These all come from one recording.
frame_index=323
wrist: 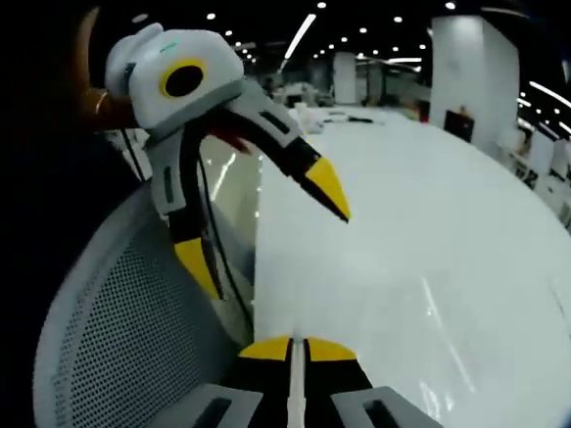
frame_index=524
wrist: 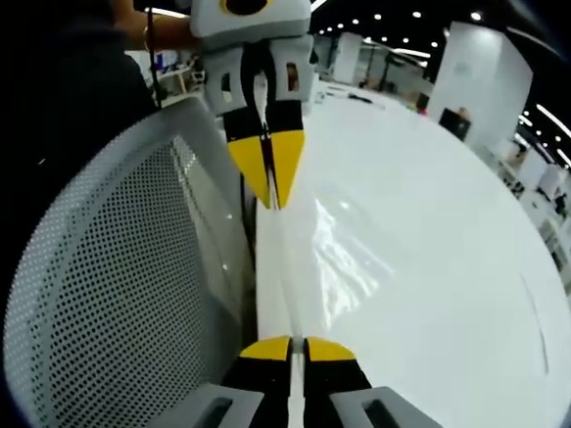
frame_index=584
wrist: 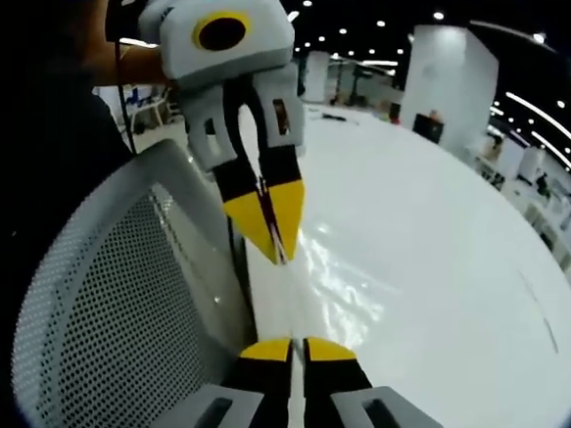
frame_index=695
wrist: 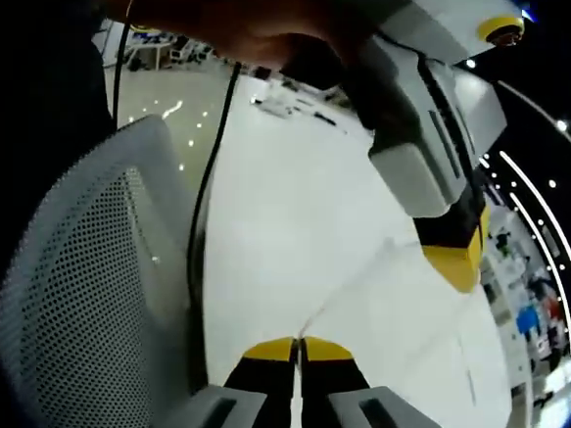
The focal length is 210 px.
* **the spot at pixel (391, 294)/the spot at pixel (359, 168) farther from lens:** spot at pixel (359, 168)
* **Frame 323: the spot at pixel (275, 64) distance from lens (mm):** 4450
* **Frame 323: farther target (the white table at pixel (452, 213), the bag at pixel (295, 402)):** white table
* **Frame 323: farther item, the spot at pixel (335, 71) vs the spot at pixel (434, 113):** spot at pixel (335, 71)
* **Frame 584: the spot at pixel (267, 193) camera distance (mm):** 117
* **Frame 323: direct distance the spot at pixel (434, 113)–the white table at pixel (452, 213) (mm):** 2892
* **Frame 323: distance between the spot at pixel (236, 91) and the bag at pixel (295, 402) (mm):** 258
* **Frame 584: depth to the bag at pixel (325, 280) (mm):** 231
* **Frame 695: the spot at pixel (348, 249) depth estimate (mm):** 364
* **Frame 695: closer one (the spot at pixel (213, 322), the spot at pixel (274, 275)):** spot at pixel (213, 322)
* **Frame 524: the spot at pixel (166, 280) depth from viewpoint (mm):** 147
